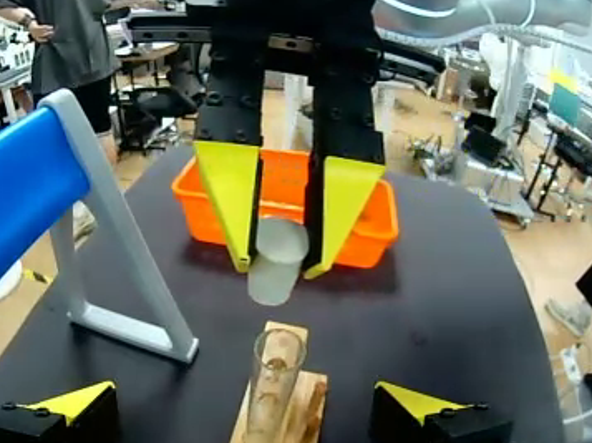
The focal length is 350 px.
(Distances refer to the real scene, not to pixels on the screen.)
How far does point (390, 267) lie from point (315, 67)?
15.26 inches

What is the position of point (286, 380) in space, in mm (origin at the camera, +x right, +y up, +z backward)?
(-5, -114, -235)

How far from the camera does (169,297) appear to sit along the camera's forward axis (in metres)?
0.308

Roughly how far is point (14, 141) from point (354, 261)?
0.408 m

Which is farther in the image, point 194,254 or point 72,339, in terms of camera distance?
point 194,254

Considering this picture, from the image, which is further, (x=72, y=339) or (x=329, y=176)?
(x=72, y=339)

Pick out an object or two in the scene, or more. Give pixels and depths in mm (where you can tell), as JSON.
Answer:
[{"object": "tube", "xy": [276, 375]}, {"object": "grey stopper", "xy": [276, 261], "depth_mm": 105}]

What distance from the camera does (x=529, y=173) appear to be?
2.705 m

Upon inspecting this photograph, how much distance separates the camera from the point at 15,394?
0.256m

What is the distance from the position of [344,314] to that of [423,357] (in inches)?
4.33

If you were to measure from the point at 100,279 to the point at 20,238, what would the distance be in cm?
27.3

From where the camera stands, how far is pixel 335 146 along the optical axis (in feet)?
0.372

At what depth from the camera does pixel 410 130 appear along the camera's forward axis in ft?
10.415

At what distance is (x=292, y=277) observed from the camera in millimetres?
113

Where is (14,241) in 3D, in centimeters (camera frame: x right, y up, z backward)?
(-16.3, -0.7, -15.7)

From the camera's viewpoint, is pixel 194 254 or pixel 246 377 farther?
pixel 194 254

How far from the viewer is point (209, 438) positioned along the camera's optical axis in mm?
270

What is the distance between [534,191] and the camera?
2.477 meters
